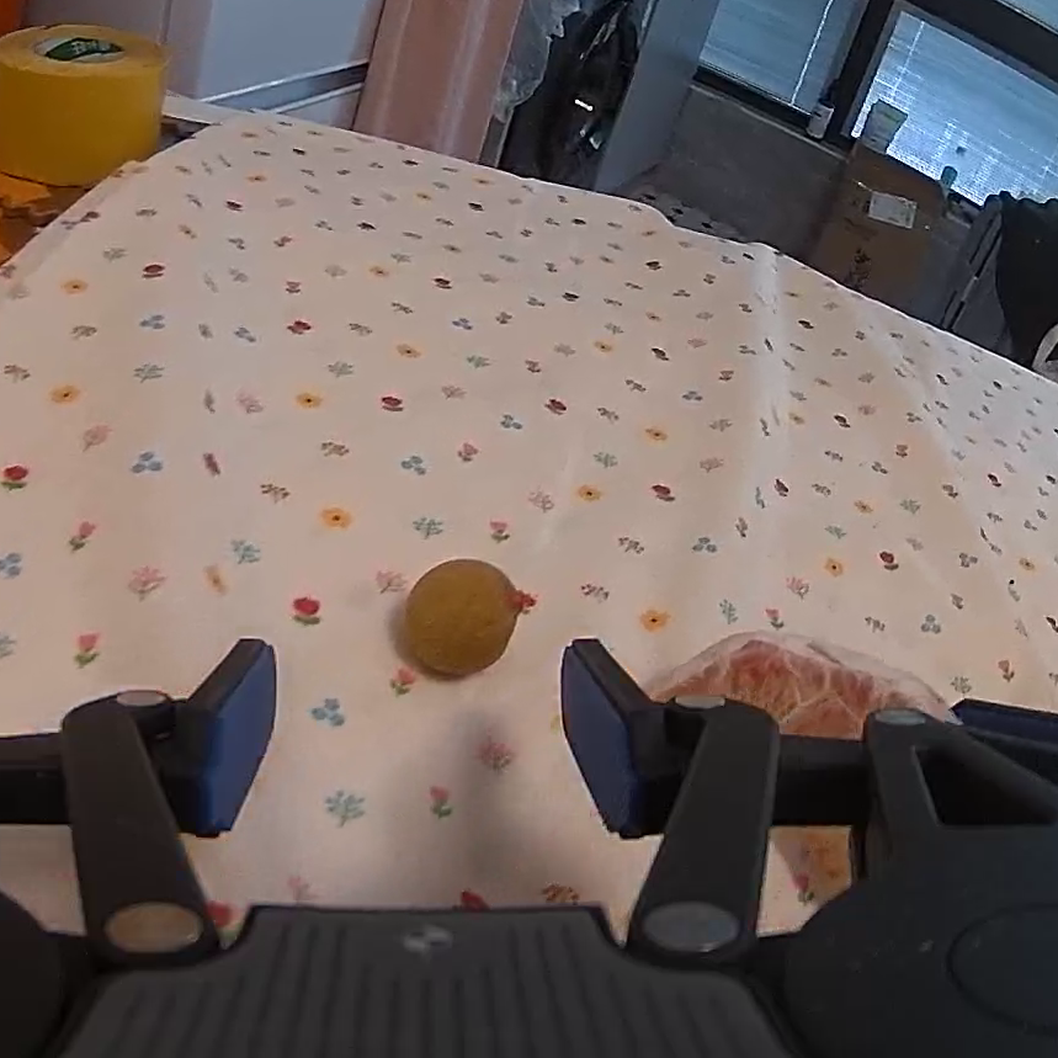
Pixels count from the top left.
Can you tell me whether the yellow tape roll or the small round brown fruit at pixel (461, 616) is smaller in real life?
small round brown fruit

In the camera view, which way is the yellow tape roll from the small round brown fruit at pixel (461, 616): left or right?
left

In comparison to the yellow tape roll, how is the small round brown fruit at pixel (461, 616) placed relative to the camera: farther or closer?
closer

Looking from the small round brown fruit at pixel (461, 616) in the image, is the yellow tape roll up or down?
up

